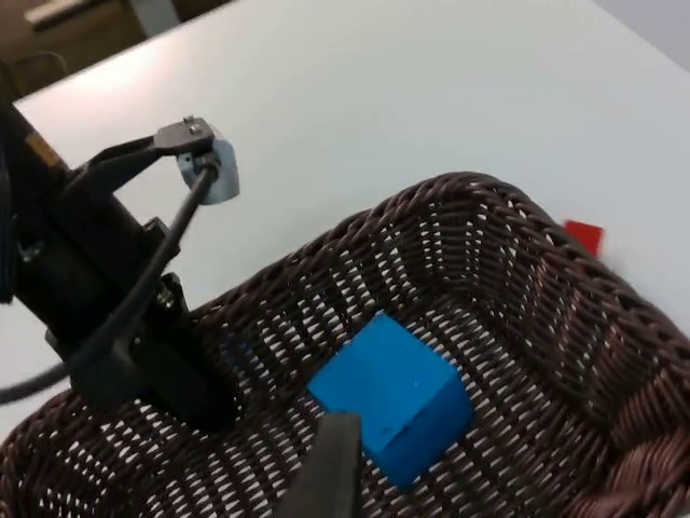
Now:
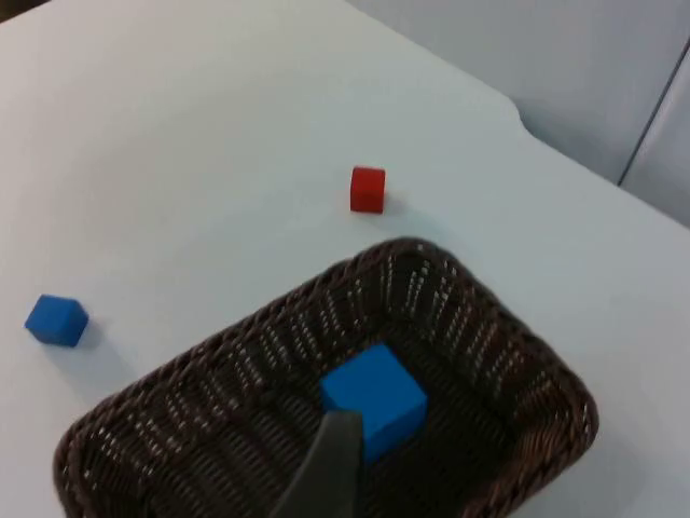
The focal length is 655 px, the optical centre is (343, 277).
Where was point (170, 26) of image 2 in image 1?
[380, 16]
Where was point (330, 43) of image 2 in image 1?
[558, 49]
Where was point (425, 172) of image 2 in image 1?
[651, 230]
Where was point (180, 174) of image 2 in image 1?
[363, 196]
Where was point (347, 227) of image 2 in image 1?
hidden
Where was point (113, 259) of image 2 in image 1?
hidden
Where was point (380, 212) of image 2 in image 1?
hidden
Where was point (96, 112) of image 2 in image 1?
[290, 113]
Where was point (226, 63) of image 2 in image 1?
[434, 65]
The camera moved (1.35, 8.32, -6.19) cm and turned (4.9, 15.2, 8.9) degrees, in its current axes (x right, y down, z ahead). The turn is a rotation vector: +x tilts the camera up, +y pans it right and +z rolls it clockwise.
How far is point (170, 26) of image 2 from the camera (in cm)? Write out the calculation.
Same point in image 1: (380, 16)
Lens distortion: small
Without the rotation = (380, 16) rotated by (-4.9, -15.2, -8.9) degrees = (169, 84)
Shift in y = 84 - 26 = 58 px
Pixels from centre = 84 - 277 = -193 px
Depth = (focal length * move down - pixels from centre * move ahead) / shift = (655 * 8.32 - (-193) * (-6.19)) / 58 = (5449.6 - 1194.67) / 58 = 4254.93 / 58 = 73.4 cm
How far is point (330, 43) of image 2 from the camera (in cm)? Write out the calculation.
Same point in image 1: (558, 49)
Lens distortion: small
Without the rotation = (558, 49) rotated by (-4.9, -15.2, -8.9) degrees = (344, 103)
Shift in y = 103 - 43 = 60 px
Pixels from centre = 103 - 277 = -174 px
Depth = (focal length * move down - pixels from centre * move ahead) / shift = (655 * 8.32 - (-174) * (-6.19)) / 60 = (5449.6 - 1077.06) / 60 = 4372.54 / 60 = 72.9 cm
